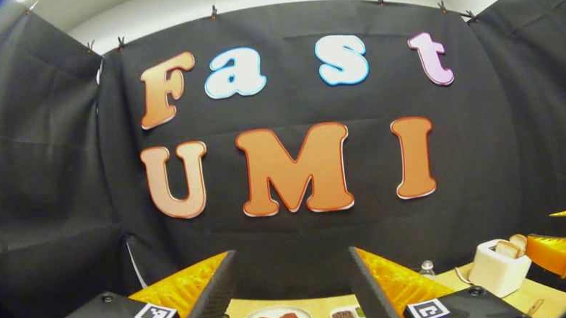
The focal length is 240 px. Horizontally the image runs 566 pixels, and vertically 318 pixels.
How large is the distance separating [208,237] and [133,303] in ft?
2.735

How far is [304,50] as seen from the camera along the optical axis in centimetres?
76.1

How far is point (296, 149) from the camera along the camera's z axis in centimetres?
74.2

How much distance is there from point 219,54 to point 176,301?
0.956 m

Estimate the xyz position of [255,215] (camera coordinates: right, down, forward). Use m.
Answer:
(-0.095, 0.221, 0.761)

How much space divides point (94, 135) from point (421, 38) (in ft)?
5.126

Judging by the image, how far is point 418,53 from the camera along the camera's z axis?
0.695 m

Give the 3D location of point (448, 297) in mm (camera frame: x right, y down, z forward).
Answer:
(68, 65, 60)

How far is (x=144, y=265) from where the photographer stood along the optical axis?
0.924 m

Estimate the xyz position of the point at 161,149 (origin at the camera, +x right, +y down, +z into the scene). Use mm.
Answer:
(-503, -44, 860)

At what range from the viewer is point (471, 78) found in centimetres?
62.3

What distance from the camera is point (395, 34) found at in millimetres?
713

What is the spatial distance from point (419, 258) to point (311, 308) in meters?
0.436

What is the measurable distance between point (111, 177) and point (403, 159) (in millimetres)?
1252

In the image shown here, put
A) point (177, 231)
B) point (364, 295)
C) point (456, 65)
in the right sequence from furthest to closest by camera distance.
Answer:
point (177, 231) > point (456, 65) > point (364, 295)

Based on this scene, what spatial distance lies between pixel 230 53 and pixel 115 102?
26.31 inches

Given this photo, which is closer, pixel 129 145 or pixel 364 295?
pixel 364 295

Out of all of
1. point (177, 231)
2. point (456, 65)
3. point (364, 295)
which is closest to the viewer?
point (364, 295)

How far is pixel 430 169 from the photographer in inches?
26.97

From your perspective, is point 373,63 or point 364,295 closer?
point 364,295

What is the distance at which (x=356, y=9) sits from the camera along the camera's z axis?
0.756m

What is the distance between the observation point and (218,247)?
802 millimetres

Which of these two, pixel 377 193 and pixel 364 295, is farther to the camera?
pixel 377 193
